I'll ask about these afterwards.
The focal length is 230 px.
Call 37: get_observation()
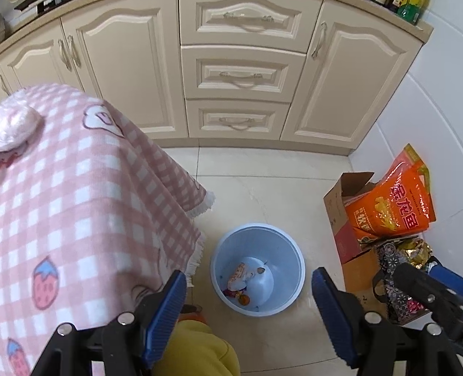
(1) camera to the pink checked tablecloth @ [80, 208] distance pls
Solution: 12.0 cm
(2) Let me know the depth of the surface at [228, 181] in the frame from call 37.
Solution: 98.7 cm
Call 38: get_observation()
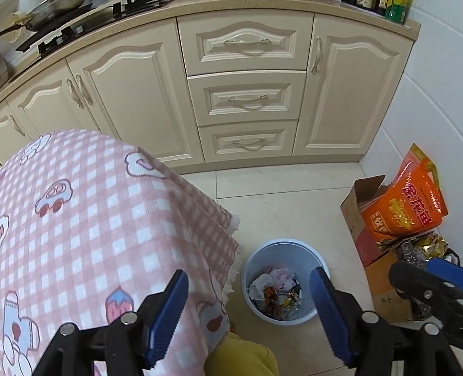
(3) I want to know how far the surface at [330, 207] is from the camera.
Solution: 97.5 cm
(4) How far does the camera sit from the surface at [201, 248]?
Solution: 29.2 cm
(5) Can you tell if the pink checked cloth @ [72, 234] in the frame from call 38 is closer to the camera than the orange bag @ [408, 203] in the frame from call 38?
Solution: yep
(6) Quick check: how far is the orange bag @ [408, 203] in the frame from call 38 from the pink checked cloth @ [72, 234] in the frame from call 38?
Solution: 90.0 cm
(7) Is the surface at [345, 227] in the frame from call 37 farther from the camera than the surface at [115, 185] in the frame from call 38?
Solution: yep
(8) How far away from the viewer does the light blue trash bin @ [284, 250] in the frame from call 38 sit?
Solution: 65.8 cm
